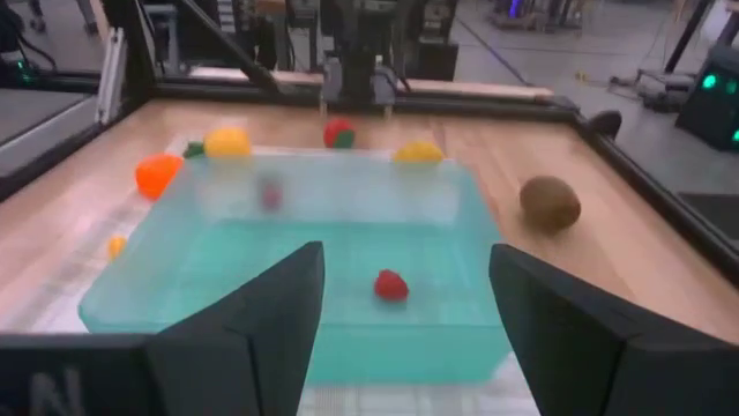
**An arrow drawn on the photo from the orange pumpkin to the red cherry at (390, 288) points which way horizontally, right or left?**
Right.

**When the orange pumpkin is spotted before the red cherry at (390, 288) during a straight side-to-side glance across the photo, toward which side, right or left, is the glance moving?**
Right.

